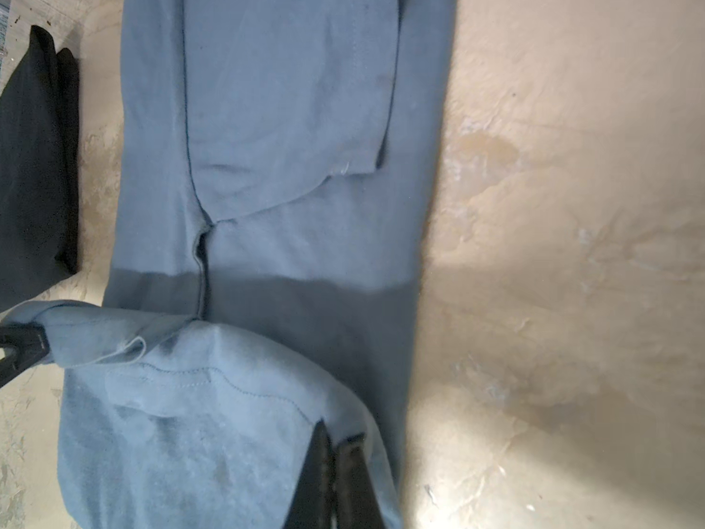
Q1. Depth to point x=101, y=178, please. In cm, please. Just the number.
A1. 26.1

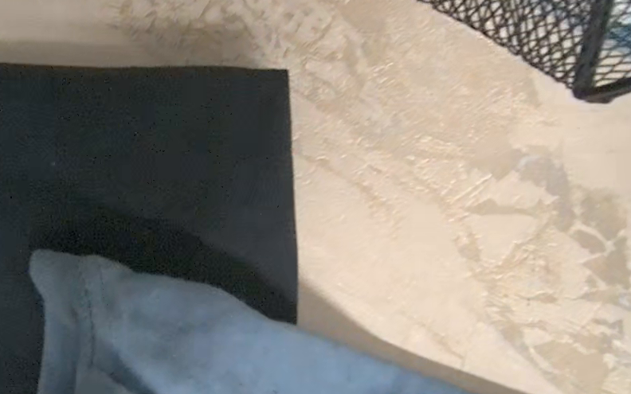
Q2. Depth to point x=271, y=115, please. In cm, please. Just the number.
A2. 21.1

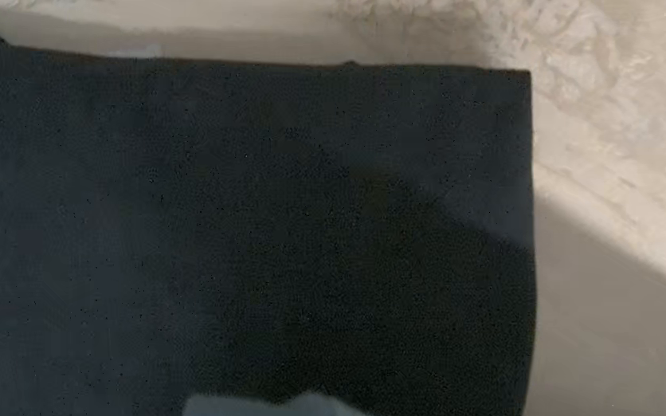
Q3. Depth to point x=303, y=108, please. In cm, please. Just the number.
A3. 17.5

